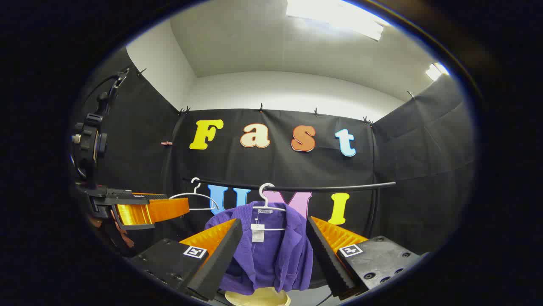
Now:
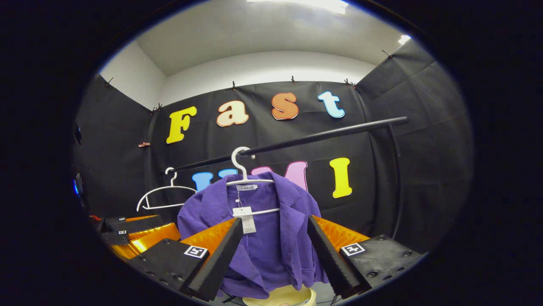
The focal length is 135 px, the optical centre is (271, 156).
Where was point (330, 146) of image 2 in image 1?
[335, 181]
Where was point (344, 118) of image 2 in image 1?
[354, 157]
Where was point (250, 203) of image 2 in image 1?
[264, 222]
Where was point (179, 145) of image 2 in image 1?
[201, 152]
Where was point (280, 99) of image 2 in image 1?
[300, 131]
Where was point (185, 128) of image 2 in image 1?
[209, 139]
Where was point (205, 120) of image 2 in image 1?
[230, 136]
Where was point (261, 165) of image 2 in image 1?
[273, 190]
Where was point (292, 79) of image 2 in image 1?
[315, 111]
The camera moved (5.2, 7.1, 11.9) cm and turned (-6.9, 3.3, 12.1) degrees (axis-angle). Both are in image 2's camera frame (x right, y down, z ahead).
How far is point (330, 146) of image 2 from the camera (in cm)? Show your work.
Match in image 1: (335, 181)
Lens distortion: too large to triangulate
Depth by eye ≈ 83.5 cm
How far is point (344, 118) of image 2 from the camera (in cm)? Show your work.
Match in image 1: (354, 157)
Lens distortion: too large to triangulate
Depth by eye ≈ 88.5 cm
